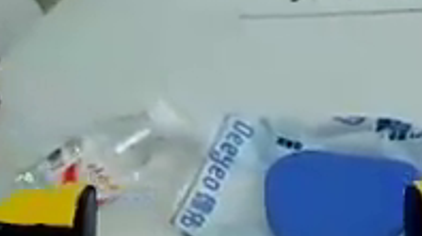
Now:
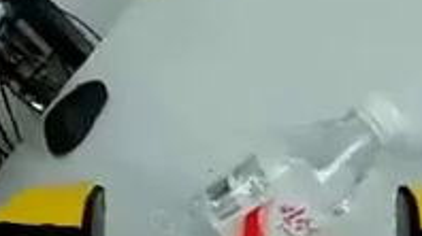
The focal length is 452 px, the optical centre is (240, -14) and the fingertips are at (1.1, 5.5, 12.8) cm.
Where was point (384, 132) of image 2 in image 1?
[163, 127]
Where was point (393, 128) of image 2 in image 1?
[169, 125]
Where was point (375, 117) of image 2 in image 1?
[158, 116]
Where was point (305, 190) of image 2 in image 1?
[107, 157]
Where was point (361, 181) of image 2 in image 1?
[148, 161]
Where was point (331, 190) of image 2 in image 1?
[126, 161]
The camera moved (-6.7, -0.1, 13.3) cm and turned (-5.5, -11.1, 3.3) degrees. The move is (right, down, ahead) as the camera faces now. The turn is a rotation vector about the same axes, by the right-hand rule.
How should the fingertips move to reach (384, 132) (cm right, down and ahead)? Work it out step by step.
Same point in image 1: (163, 127)
Lens distortion: too large to triangulate
Depth ≈ 22.6 cm
Right of the camera ≈ 7.8 cm
Down from the camera ≈ 7.9 cm
From the fingertips = (right, down, depth) − fingertips = (7.8, 7.9, 22.6) − (1.1, 5.5, 12.8) = (6.7, 2.4, 9.8) cm
Would closing now pinch that exact spot? no
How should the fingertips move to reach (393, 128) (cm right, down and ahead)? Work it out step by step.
Same point in image 1: (169, 125)
Lens distortion: too large to triangulate
Depth ≈ 22.7 cm
Right of the camera ≈ 8.3 cm
Down from the camera ≈ 7.8 cm
From the fingertips = (right, down, depth) − fingertips = (8.3, 7.8, 22.7) − (1.1, 5.5, 12.8) = (7.2, 2.3, 9.9) cm
Would closing now pinch that exact spot? no
